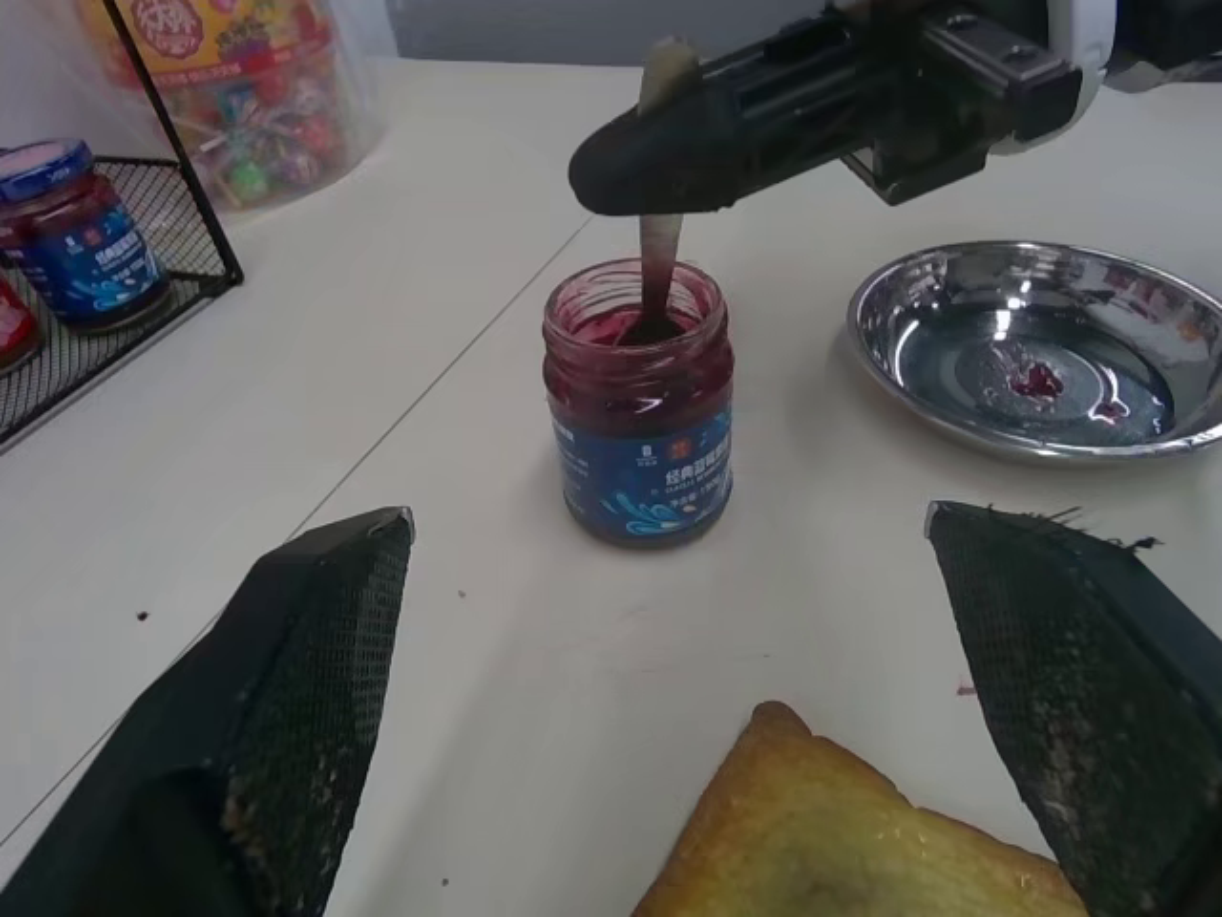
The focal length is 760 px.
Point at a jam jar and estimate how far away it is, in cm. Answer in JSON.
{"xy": [638, 411], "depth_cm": 21.5}
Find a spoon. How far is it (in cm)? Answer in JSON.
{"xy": [673, 65], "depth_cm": 17.0}
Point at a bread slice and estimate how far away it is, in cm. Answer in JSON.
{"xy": [799, 831], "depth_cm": 16.5}
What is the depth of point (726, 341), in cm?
22.3
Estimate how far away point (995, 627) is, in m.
0.086
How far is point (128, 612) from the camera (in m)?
0.272
